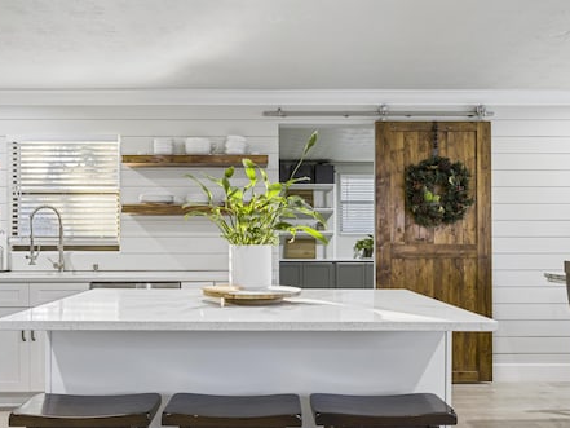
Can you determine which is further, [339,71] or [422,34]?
[339,71]

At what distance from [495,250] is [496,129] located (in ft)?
3.40

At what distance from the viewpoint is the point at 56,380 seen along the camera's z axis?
86.8 inches

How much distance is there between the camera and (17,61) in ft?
13.3

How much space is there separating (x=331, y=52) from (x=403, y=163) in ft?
5.04

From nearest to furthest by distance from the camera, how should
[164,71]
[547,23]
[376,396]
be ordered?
[376,396] < [547,23] < [164,71]

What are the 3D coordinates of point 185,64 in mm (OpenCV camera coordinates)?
(-702, -1052, 4200)

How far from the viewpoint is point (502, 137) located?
5300 mm

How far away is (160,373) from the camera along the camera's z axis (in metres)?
2.24

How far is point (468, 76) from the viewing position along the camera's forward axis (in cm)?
472

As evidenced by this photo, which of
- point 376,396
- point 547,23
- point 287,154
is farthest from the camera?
point 287,154

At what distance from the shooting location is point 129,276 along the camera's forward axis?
4.41 m

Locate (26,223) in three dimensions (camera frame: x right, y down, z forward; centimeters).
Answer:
(-220, 8, 497)

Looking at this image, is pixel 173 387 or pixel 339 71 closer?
pixel 173 387

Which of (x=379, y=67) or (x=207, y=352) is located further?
(x=379, y=67)

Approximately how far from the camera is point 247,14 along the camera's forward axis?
3.31m

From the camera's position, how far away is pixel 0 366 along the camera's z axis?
4.16 meters

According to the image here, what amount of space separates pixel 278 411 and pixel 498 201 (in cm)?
393

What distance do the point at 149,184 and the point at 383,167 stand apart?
6.59 feet

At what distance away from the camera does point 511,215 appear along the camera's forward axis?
5.27 metres

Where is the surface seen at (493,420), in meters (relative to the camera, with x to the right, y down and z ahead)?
(1.39, 1.38, 4.04)

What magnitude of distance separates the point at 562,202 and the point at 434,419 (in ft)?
13.2

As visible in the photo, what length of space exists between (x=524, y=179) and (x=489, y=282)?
3.10ft
